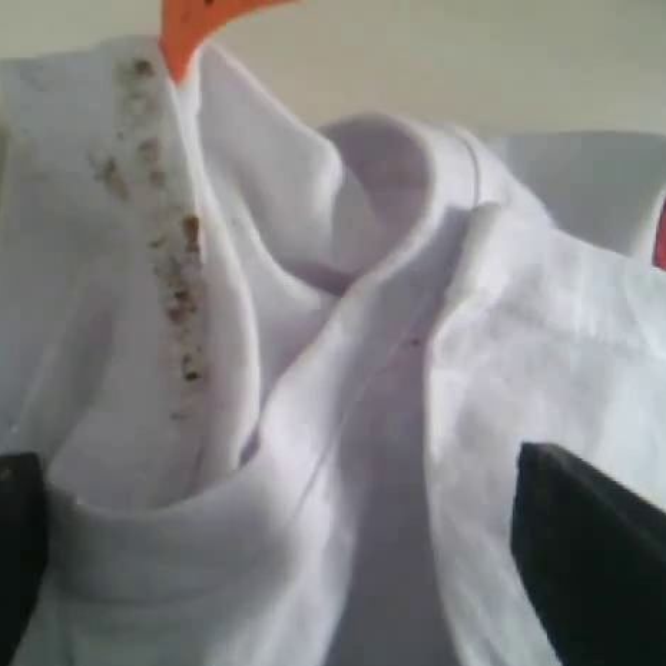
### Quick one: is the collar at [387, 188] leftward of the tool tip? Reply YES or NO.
NO

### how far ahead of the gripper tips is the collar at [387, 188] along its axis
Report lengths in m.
It's 0.048 meters.

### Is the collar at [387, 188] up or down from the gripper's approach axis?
Go up.

